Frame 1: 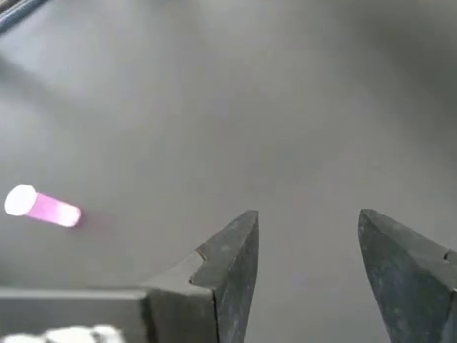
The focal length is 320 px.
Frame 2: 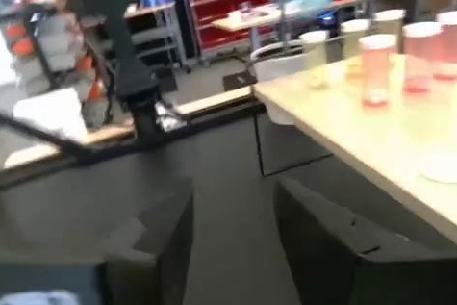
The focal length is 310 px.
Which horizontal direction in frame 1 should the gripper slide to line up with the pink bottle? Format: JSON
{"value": "left"}
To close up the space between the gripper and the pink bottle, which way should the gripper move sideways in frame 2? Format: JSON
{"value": "right"}
